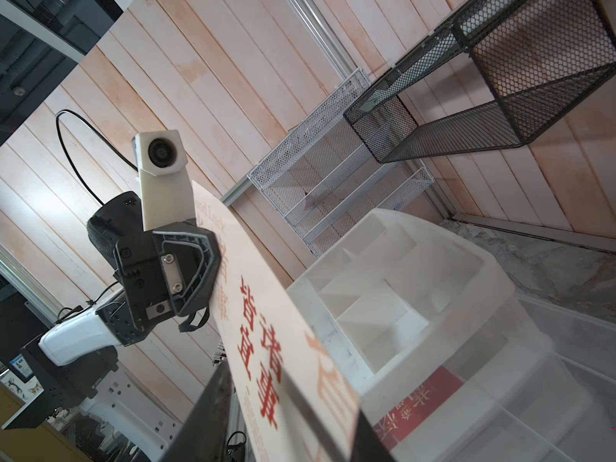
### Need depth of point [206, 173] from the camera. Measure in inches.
26.8 in

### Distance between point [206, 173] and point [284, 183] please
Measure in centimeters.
21.7 cm

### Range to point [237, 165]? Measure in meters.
0.689 m

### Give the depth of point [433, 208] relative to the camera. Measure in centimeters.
76.3 cm

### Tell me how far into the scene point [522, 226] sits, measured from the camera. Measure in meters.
0.565 m

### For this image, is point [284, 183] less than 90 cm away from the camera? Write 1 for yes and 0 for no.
1

